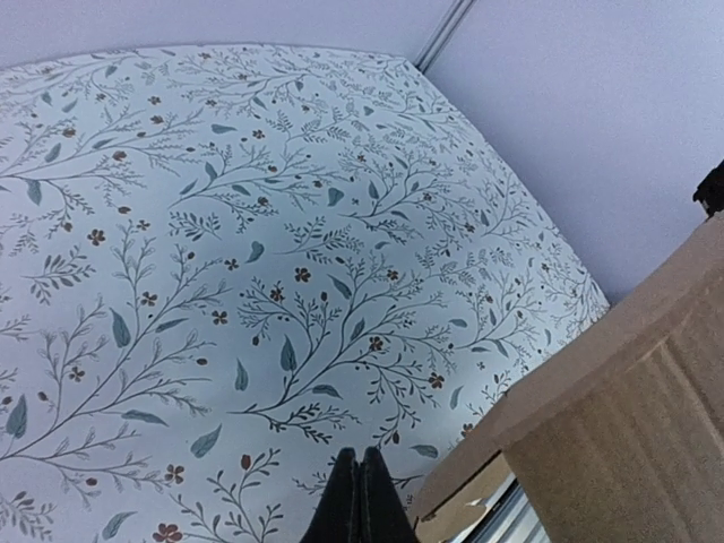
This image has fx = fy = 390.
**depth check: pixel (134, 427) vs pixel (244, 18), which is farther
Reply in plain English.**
Between pixel (244, 18) and pixel (134, 427), the one that lies farther from the camera is pixel (244, 18).

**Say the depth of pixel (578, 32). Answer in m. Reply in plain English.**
From the lens, pixel (578, 32) is about 0.574 m away.

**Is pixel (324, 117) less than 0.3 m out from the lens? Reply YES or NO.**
NO

